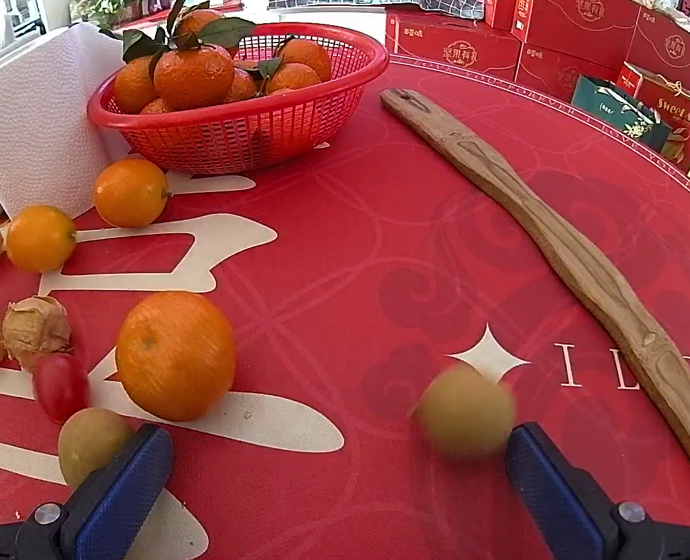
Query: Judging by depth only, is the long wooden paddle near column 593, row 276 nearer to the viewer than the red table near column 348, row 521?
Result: No.
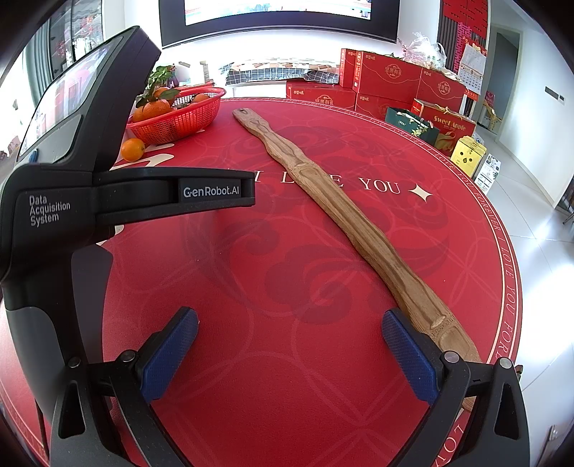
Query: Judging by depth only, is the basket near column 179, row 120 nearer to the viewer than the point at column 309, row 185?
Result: No.
